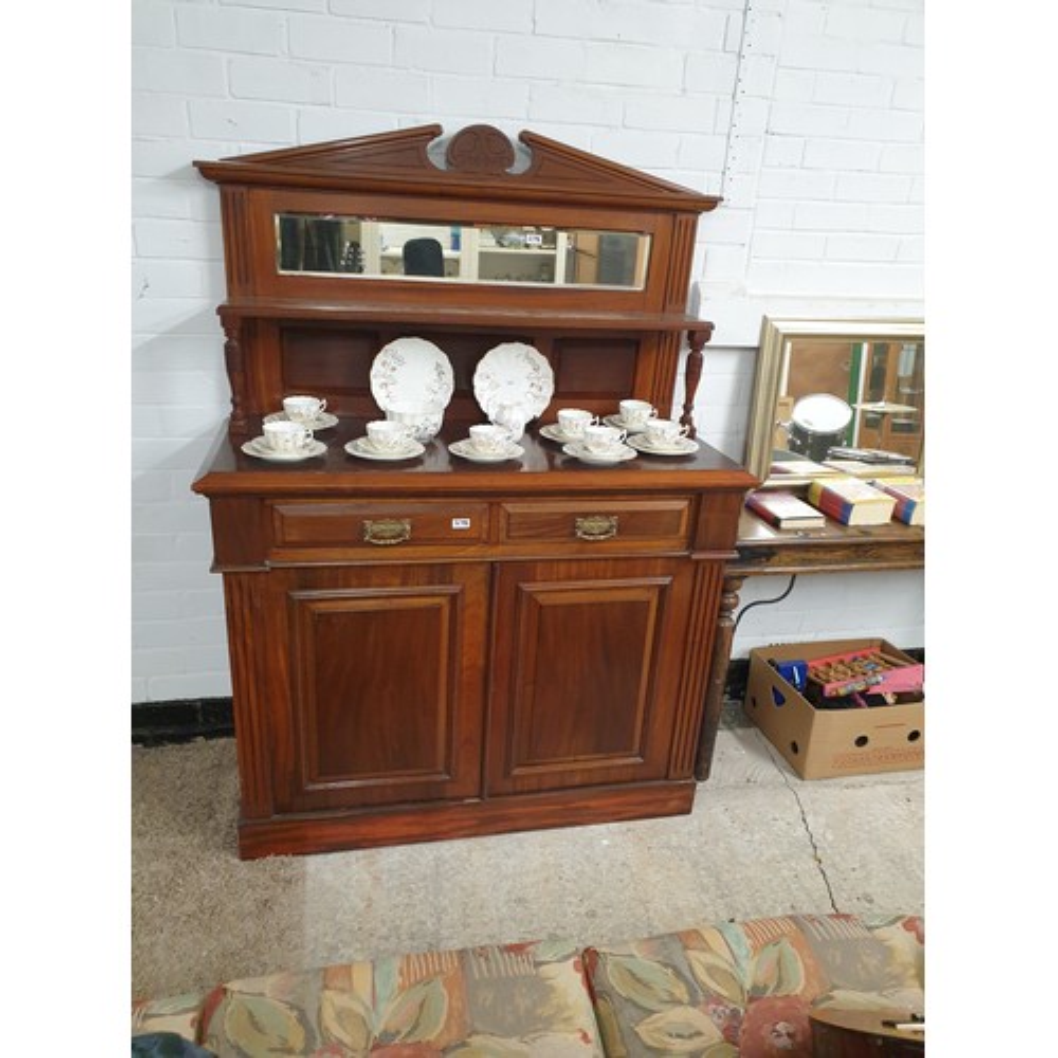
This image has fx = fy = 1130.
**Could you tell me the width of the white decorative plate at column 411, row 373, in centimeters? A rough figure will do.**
around 18 cm

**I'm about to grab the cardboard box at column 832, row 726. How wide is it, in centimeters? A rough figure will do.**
around 47 cm

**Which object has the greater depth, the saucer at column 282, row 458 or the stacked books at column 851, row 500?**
the stacked books

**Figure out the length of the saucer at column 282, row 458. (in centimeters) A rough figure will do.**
around 16 cm

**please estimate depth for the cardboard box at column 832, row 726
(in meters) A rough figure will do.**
around 2.77 m

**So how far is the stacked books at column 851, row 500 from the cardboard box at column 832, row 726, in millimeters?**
around 556 mm

